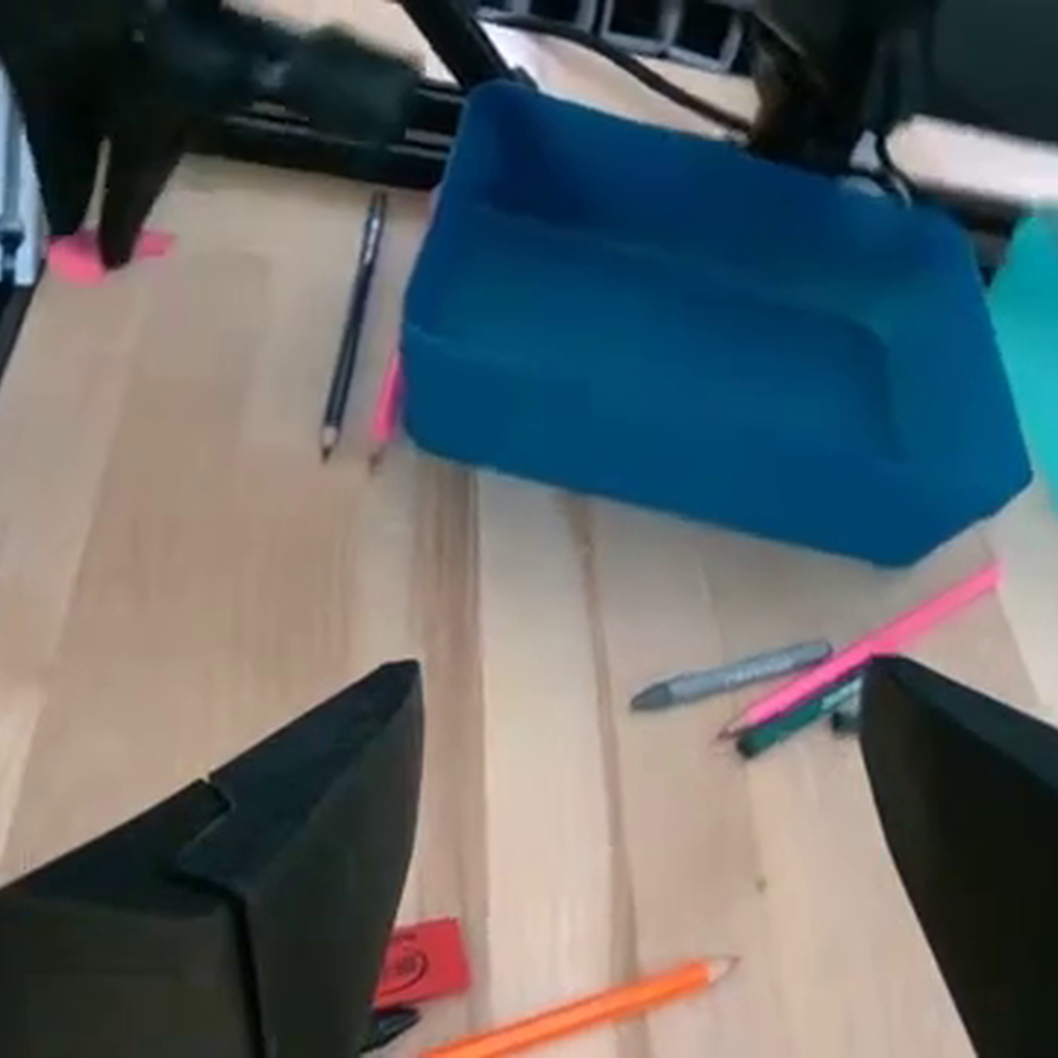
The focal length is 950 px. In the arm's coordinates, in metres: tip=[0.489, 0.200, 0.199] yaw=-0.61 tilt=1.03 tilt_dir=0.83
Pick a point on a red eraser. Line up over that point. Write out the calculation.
Red eraser: at (418, 962)
Spot straight below the gripper: (437, 1032)
Gap right in the image ≈ -0.008 m
Gap up in the image ≈ 0.016 m
Image right, in the arm's axes = (cos(yaw), sin(yaw)) = (cos(-0.61), sin(-0.61)) = (0.820, -0.573)
Image up, in the arm's axes = (-sin(yaw), cos(yaw)) = (0.573, 0.820)
Move = gap right × image right + gap up × image up = -0.008 × (0.820, -0.573) + 0.016 × (0.573, 0.820) = (0.003, 0.018) m
Target = tip + move = (0.489, 0.200) + (0.003, 0.018) = (0.492, 0.218) m
Distance to move = √(0.003² + 0.018²) = 0.018 m
Lined up before moving (within 0.02 m)? 0.018 < 0.02, so yes
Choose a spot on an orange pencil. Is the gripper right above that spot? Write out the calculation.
Orange pencil: at (574, 1012)
Spot straight below the gripper: (437, 1032)
Gap right in the image ≈ 0.040 m
Gap up in the image ≈ 0.006 m
Image right, in the arm's axes = (cos(yaw), sin(yaw)) = (cos(-0.61), sin(-0.61)) = (0.820, -0.573)
Image up, in the arm's axes = (-sin(yaw), cos(yaw)) = (0.573, 0.820)
Move = gap right × image right + gap up × image up = 0.040 × (0.820, -0.573) + 0.006 × (0.573, 0.820) = (0.036, -0.018) m
Target = tip + move = (0.489, 0.200) + (0.036, -0.018) = (0.525, 0.182) m
Distance to move = √(0.036² + (-0.018)²) = 0.040 m
Lined up (within 0.02 m)? 0.040 ≥ 0.02, so no
